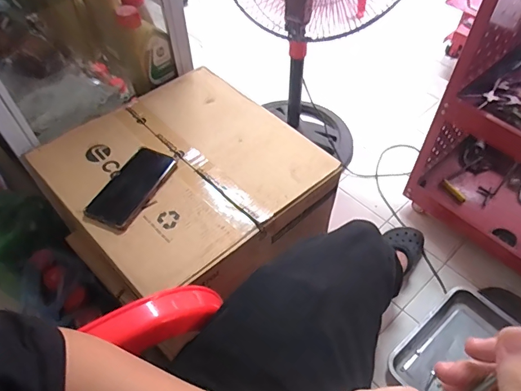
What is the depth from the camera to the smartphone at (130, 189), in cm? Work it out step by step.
Opposite edges: (161, 153), (101, 224)
Physical size across the line of sight ≈ 15.5 cm
Size in the image = √((161 − 101)² + (224 − 153)²) = 93 px
Focal length ≈ 410 px
Distance = focal length × physical size ÷ size in the image = 410 × 15.5 ÷ 93 = 68.3 cm
